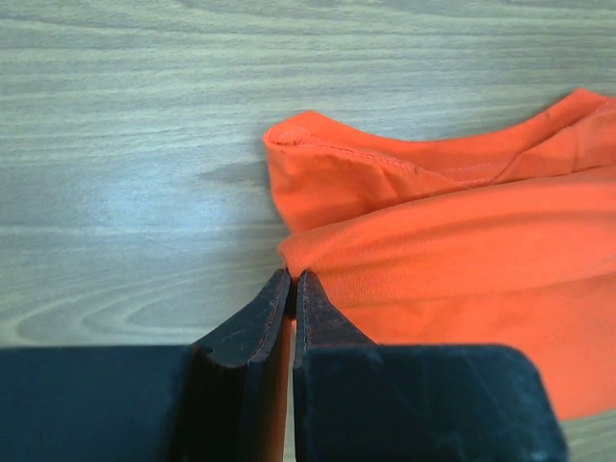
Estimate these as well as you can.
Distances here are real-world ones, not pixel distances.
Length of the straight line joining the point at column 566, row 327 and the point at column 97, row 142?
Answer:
Straight-line distance, the point at column 566, row 327 to the point at column 97, row 142: 0.275 m.
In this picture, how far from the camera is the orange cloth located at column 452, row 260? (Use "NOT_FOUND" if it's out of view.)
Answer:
The depth at the orange cloth located at column 452, row 260 is 0.172 m.
